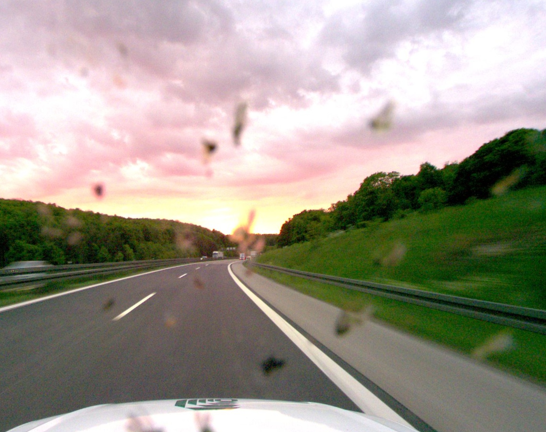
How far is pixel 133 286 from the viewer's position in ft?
59.7

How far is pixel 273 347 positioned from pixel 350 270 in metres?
14.9

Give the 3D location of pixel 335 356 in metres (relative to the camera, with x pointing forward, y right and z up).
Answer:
(5.83, 0.88, -2.08)

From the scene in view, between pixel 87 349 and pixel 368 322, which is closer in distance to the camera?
pixel 87 349

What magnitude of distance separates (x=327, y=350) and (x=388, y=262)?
1209cm

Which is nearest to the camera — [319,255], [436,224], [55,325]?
[55,325]

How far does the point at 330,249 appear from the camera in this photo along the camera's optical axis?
31.3 meters

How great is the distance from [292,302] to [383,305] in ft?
10.9

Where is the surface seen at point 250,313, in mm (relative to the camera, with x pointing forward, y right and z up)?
(9826, -633, -2502)

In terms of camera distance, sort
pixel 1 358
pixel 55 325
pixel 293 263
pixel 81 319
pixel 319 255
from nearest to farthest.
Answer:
pixel 1 358
pixel 55 325
pixel 81 319
pixel 319 255
pixel 293 263

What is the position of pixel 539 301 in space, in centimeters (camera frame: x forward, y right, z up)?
(932, 555, -186)

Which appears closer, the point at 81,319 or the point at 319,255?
the point at 81,319

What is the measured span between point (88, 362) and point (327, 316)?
6175 millimetres

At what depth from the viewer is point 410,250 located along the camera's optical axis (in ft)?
58.0

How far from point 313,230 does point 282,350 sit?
2965cm

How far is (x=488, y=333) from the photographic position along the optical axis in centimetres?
682

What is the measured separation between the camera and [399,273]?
15.6 meters

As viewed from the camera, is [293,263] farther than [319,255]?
Yes

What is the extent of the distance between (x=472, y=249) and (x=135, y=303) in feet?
34.9

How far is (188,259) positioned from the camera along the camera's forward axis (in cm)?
7670

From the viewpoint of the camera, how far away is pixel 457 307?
7.06 m

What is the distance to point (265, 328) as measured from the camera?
7.96m

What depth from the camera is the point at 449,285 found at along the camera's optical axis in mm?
10316
